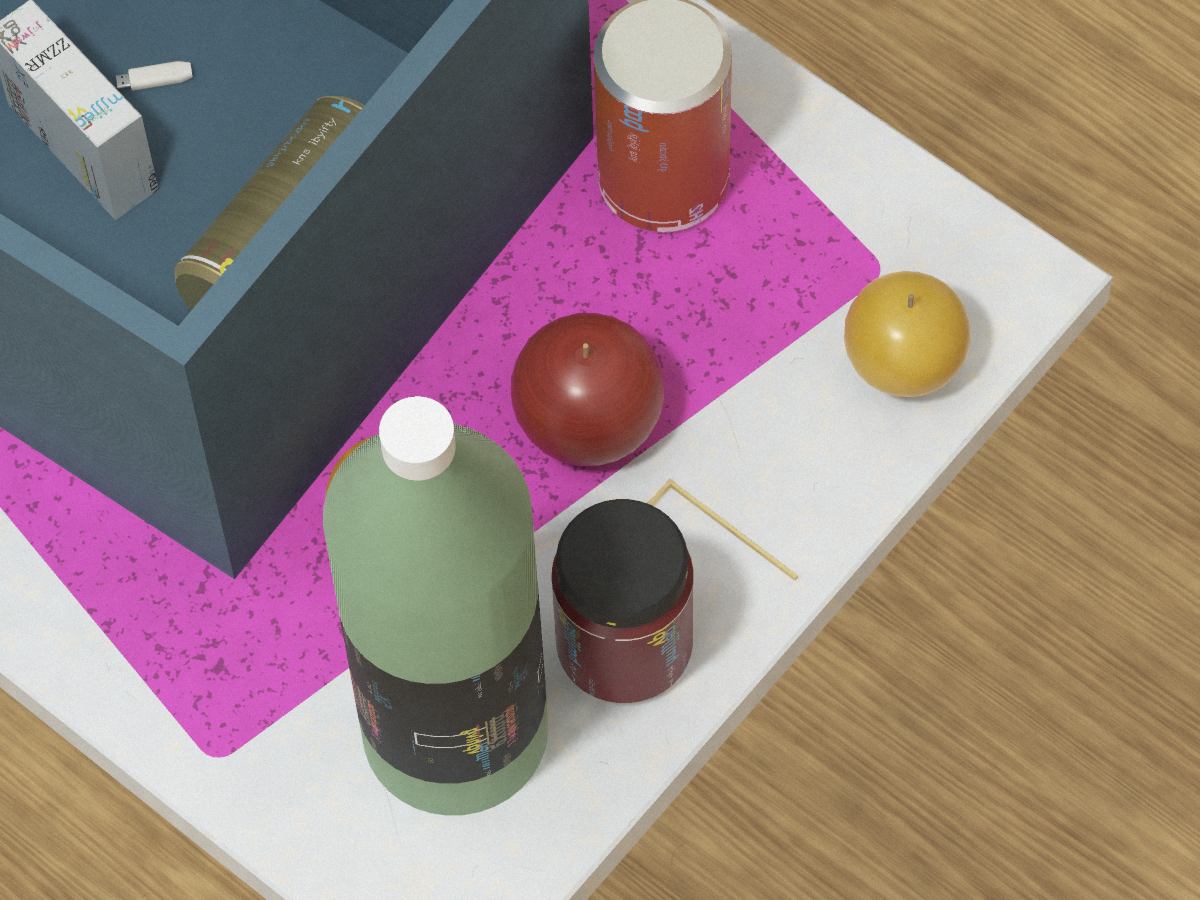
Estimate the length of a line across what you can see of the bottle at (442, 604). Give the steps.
Actual span ≈ 8.5 cm
Edge pixels: (341, 623), (537, 587)
Span in the image = √((537 − 341)² + (623 − 587)²) = 199 px
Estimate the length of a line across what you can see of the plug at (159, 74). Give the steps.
Actual span ≈ 3.9 cm
Edge pixels: (116, 82), (191, 69)
Span in the image = √((191 − 116)² + (82 − 69)²) = 76 px
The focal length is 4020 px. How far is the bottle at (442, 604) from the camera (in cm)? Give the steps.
Depth = focal length × actual span / span in the image = 4020 × 8.5 / 199 = 171.7 cm
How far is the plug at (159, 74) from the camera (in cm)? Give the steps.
Depth = focal length × actual span / span in the image = 4020 × 3.9 / 76 = 206.3 cm
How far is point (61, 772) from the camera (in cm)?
280.8
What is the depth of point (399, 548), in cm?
165.3
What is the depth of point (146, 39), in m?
2.068
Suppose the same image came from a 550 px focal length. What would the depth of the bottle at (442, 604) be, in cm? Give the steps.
Depth = focal length × actual span / span in the image = 550 × 8.5 / 199 = 23.5 cm
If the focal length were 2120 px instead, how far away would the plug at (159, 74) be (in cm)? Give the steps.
Depth = focal length × actual span / span in the image = 2120 × 3.9 / 76 = 108.8 cm
